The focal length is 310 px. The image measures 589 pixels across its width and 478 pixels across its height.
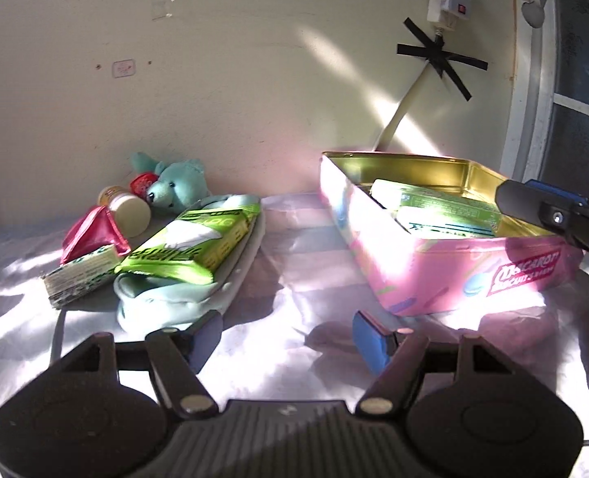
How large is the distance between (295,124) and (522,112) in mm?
519

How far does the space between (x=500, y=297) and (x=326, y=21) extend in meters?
0.423

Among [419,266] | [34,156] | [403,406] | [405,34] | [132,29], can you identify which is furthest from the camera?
[405,34]

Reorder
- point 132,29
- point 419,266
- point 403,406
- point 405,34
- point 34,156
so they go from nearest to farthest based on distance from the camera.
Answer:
1. point 403,406
2. point 419,266
3. point 132,29
4. point 34,156
5. point 405,34

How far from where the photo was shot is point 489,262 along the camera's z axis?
0.218m

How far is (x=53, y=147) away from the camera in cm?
33.9

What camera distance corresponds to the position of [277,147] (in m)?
0.449

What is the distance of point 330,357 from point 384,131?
0.407m

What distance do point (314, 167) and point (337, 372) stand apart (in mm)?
356

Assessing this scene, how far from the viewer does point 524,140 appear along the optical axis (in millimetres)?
520

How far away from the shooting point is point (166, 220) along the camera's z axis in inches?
15.02

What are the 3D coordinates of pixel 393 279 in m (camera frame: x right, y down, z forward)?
(0.077, 0.032, 0.228)

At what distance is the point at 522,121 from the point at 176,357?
748 millimetres

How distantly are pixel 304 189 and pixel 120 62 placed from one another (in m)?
0.351

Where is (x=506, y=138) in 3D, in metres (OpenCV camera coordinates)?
(0.491, -0.235, 0.554)

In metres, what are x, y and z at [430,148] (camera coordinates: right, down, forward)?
(0.257, -0.172, 0.520)

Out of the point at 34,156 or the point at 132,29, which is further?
the point at 34,156

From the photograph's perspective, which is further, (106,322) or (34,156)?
(34,156)

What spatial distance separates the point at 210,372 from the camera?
18.3cm

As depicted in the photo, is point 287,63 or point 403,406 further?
point 287,63

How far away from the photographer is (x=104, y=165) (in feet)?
1.255

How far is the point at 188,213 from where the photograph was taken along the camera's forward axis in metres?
0.319

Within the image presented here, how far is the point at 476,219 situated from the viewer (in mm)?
342
